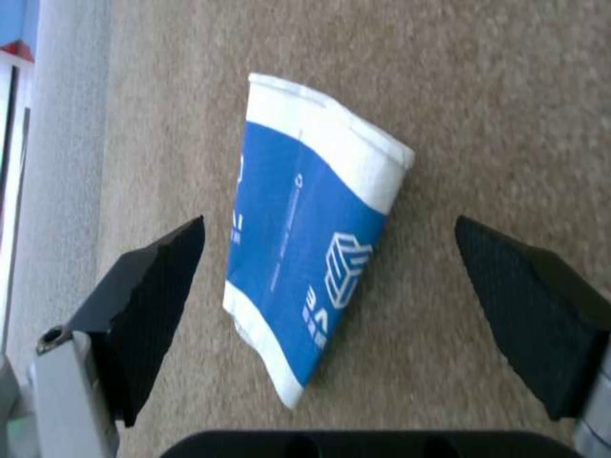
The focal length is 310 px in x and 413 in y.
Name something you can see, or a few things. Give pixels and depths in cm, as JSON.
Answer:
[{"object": "flattened blue-and-white paper cup", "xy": [312, 235], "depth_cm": 14.7}]

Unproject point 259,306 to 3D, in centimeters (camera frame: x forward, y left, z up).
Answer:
(17.8, 2.7, -3.4)

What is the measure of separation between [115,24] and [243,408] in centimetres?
59.7

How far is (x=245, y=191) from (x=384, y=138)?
0.093m

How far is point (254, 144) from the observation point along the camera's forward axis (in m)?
0.177

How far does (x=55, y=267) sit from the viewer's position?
2.609 ft

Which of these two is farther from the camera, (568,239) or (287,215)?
(287,215)

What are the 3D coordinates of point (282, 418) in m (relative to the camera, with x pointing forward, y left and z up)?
(0.180, 0.014, -0.085)

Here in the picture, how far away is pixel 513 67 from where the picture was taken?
0.111 meters

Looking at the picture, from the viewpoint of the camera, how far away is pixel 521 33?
0.110 metres

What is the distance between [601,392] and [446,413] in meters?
0.059

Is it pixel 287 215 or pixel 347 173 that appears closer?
pixel 347 173

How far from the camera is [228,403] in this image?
0.717ft

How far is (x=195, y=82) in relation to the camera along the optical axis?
0.299 m

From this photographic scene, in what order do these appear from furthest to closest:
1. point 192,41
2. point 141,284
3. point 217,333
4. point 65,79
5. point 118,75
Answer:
point 65,79, point 118,75, point 192,41, point 217,333, point 141,284

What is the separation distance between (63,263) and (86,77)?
337mm

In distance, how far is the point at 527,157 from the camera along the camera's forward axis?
0.106 metres

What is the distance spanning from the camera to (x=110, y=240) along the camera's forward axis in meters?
0.465
